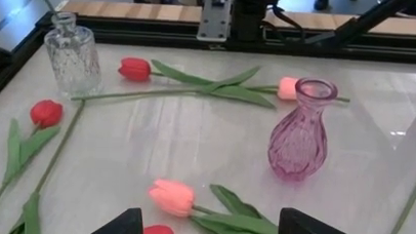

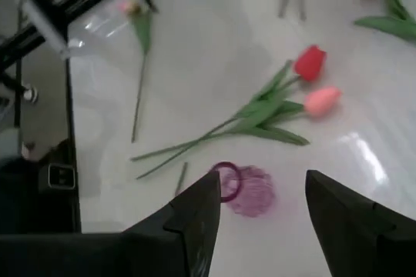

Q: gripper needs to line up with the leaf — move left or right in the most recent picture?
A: right
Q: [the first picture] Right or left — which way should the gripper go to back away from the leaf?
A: right
